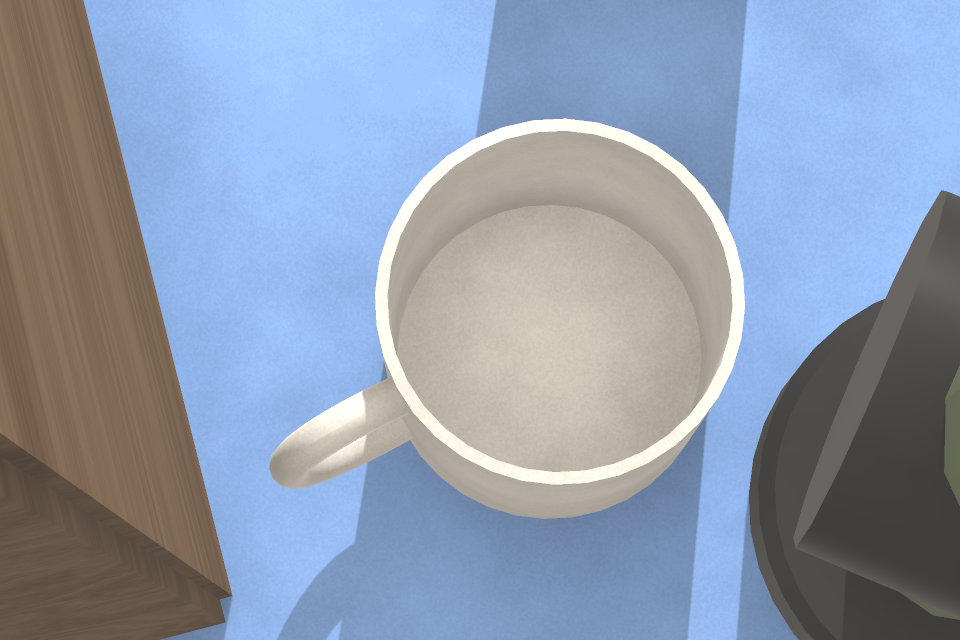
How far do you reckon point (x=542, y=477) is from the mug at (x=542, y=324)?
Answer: 4.4 inches
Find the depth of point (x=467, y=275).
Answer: 33.1 inches
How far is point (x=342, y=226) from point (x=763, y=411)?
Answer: 4.9 inches
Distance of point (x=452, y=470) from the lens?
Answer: 31.0 inches
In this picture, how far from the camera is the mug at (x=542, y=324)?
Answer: 33.0 inches
